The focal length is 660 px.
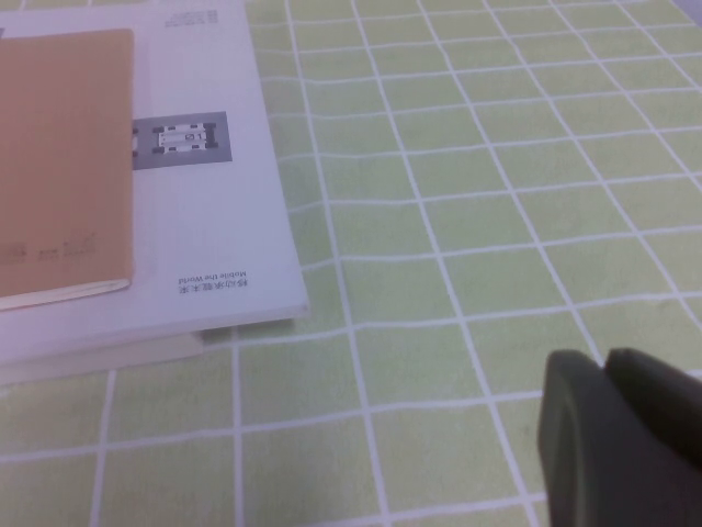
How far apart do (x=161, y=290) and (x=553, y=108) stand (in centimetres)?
26.0

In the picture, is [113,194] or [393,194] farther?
[393,194]

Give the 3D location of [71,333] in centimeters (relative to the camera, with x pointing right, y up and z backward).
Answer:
(-9.8, -2.3, -24.3)

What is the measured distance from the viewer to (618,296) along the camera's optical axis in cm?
29.3

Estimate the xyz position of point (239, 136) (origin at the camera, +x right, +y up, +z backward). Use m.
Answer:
(-0.050, 0.066, -0.325)

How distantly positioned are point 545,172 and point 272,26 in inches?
8.74

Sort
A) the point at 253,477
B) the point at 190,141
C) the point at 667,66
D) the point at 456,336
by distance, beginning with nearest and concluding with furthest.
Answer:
the point at 253,477 < the point at 456,336 < the point at 190,141 < the point at 667,66

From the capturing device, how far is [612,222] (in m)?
0.33

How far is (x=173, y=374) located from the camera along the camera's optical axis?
26.6 centimetres

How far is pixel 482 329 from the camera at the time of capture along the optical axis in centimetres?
28.0

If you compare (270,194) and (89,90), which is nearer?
(270,194)

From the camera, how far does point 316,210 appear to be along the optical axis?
33.3 cm

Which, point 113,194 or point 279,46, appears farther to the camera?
point 279,46

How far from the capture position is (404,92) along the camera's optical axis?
40.6 cm

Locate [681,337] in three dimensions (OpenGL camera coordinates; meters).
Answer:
(0.141, -0.028, -0.278)

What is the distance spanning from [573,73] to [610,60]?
1.24 inches

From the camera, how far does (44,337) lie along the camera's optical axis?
241 mm

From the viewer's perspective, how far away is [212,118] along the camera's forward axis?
1.099 ft

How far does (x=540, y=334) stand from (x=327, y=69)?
0.23m

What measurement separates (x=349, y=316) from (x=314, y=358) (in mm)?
26

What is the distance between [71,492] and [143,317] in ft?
0.21

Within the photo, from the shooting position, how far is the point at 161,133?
12.84 inches

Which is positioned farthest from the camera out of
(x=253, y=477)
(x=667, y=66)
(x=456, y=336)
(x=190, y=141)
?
(x=667, y=66)
